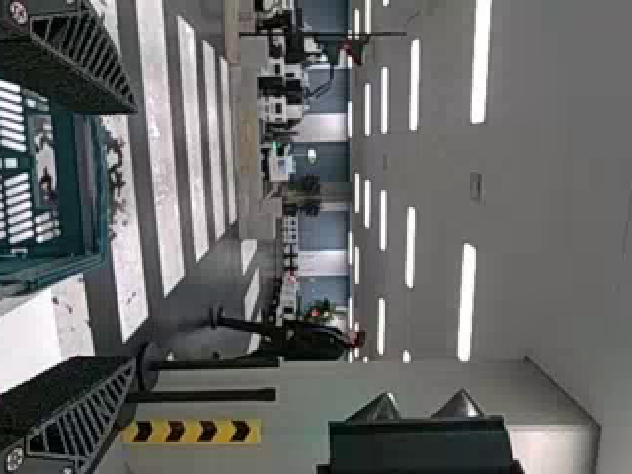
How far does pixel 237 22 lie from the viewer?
5.776 m

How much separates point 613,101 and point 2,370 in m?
2.747

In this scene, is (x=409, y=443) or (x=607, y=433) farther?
(x=607, y=433)

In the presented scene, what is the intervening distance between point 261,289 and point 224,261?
359.0 centimetres

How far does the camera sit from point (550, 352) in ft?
9.543

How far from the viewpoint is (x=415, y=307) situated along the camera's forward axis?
247.23 inches

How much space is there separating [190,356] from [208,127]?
7.912 feet

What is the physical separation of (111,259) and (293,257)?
29.601 ft

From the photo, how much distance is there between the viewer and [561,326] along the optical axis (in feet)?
9.092

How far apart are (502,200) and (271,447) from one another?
256.5 centimetres

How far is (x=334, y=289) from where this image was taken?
1143.7 cm

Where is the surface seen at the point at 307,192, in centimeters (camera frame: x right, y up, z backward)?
(-24.4, 114.6, -1104.6)

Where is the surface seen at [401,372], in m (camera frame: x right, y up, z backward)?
(0.597, -0.949, -3.032)

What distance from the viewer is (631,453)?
2.217 metres

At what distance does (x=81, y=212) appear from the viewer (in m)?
0.392

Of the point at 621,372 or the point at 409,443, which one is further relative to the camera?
the point at 621,372

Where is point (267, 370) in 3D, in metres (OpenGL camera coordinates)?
(-0.352, -0.960, -3.073)

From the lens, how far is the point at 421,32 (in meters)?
5.726

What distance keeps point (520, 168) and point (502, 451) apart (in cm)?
218.8

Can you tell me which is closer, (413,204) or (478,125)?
(478,125)

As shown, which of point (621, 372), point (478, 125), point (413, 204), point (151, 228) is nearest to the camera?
point (621, 372)

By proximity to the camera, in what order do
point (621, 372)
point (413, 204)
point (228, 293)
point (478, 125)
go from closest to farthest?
point (621, 372) < point (478, 125) < point (228, 293) < point (413, 204)

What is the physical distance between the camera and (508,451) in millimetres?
1706
